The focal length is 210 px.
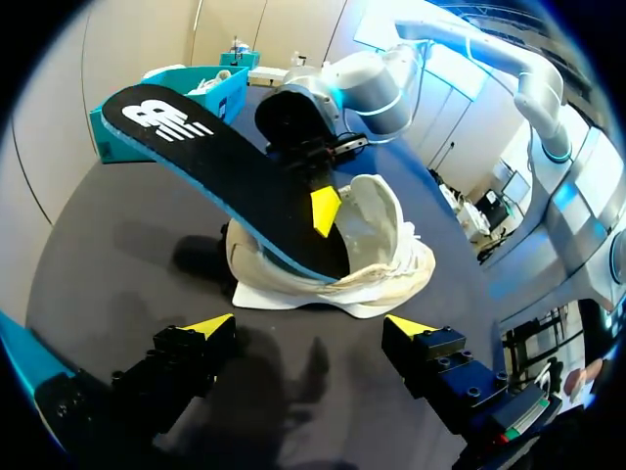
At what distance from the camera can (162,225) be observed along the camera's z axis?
0.244 metres

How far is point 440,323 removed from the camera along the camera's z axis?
270 millimetres

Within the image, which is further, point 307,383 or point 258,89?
point 258,89

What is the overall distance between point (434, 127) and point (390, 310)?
2366mm

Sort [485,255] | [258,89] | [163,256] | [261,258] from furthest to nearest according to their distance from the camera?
1. [485,255]
2. [258,89]
3. [163,256]
4. [261,258]

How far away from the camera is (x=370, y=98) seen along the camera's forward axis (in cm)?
26.7

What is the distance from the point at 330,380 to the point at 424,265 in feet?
0.598

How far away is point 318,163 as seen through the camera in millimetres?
211

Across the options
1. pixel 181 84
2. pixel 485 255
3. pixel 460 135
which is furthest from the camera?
pixel 460 135

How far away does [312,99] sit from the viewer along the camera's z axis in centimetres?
18.1

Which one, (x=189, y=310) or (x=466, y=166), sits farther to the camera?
(x=466, y=166)

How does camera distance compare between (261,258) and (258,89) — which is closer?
(261,258)

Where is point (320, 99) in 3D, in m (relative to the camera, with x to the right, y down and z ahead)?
(0.013, -0.199, 0.244)

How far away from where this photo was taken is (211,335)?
0.078 m

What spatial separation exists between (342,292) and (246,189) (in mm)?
134

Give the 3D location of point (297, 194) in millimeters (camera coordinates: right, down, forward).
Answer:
(-11, -37, 164)

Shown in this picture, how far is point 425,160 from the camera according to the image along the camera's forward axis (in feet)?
6.861

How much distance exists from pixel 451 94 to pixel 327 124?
2.337 meters

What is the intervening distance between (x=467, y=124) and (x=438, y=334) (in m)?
2.670

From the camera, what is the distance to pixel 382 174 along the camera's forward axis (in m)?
0.479

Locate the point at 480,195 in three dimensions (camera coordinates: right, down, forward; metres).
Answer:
(2.343, -0.614, 2.094)

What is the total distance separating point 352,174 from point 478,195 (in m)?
2.850

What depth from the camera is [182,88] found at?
444 millimetres
